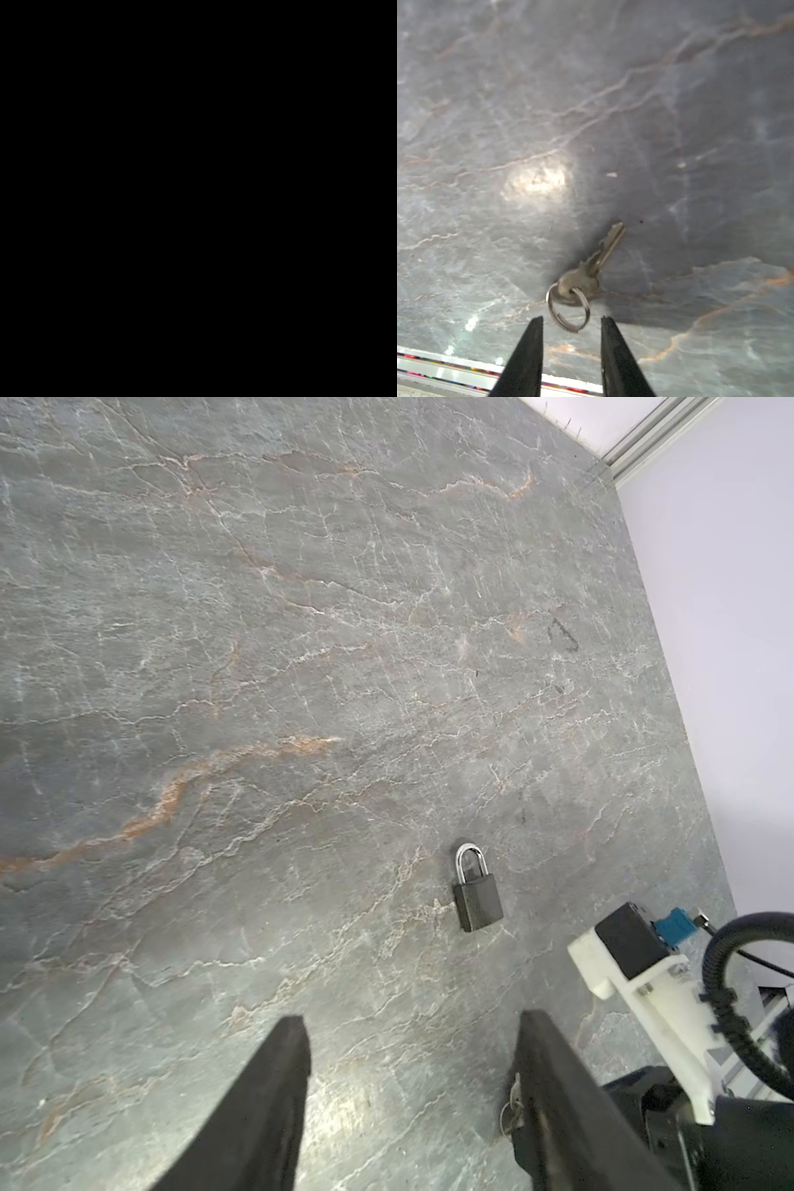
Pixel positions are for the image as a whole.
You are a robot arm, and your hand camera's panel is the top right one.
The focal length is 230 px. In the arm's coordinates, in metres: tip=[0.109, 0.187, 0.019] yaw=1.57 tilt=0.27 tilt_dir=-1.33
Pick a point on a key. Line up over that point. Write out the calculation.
Key: at (591, 267)
Going straight down, the gripper lands at: (574, 308)
Error right in the image ≈ 0.006 m
Error up in the image ≈ 0.026 m
Image right, in the arm's axes = (cos(yaw), sin(yaw)) = (cos(1.57), sin(1.57)) = (0.001, 1.000)
Image up, in the arm's axes = (-sin(yaw), cos(yaw)) = (-1.000, 0.001)
Move = error right × image right + error up × image up = 0.006 × (0.001, 1.000) + 0.026 × (-1.000, 0.001) = (-0.026, 0.006) m
Goal = tip + move = (0.109, 0.187) + (-0.026, 0.006) = (0.083, 0.193) m
Length of the move = √((-0.026)² + 0.006²) = 0.027 m
Lined up already (within 0.02 m)? 0.027 ≥ 0.02, so no
